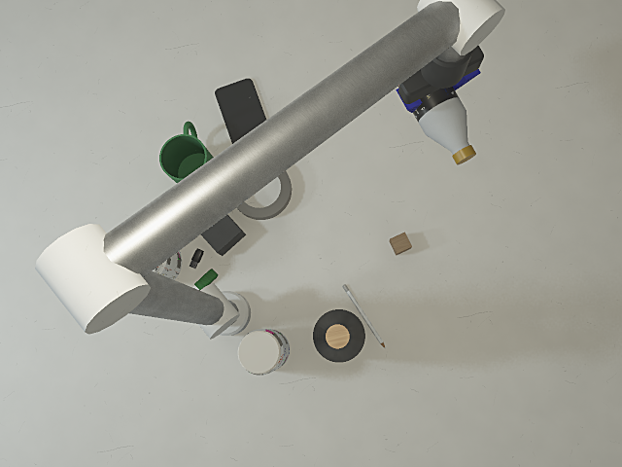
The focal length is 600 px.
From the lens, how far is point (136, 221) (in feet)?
1.548

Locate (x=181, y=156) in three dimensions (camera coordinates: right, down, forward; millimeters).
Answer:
(-234, -140, 1091)

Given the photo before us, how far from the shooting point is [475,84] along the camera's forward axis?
1.103m

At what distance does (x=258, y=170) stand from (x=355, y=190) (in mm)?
603

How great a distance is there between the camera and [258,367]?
0.918m

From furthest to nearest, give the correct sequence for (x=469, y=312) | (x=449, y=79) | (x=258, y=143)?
(x=469, y=312) > (x=449, y=79) > (x=258, y=143)

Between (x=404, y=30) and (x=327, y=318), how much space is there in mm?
435

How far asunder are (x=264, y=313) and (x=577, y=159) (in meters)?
0.633

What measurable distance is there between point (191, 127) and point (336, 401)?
54.0 centimetres

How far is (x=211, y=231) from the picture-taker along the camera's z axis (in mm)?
1044

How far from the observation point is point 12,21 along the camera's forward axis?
3.874ft

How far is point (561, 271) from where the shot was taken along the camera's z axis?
3.405 feet

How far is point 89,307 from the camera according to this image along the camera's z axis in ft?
1.454

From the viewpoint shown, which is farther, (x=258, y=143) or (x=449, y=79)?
(x=449, y=79)

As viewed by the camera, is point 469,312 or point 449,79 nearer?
point 449,79

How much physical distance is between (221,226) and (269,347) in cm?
24.3

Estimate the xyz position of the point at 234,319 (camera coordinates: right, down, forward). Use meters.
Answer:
(-0.118, 0.134, 0.933)

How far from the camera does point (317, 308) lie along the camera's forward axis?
3.461 ft

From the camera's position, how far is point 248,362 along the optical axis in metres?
0.920

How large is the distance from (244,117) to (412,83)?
18.38 inches

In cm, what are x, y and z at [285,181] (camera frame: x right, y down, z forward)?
(-4.6, -9.3, 107.1)

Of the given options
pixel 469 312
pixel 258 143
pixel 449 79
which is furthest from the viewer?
pixel 469 312
